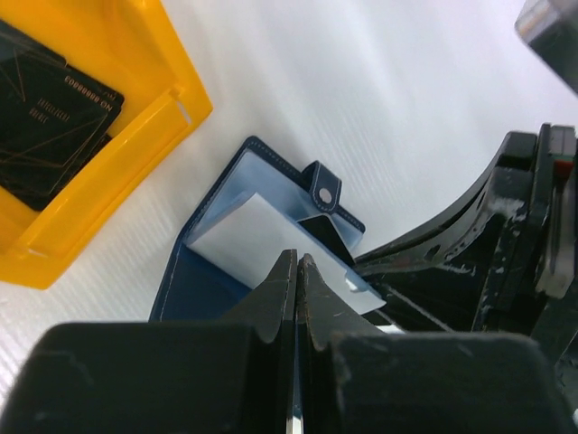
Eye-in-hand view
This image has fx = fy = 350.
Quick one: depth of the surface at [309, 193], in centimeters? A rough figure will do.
~22 cm

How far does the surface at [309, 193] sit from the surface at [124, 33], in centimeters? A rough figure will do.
~12 cm

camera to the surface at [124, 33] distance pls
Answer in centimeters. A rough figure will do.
~16 cm

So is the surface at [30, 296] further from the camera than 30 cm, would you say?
nope

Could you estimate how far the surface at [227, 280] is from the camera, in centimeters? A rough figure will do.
~21 cm

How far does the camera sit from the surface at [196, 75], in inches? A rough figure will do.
~6 in

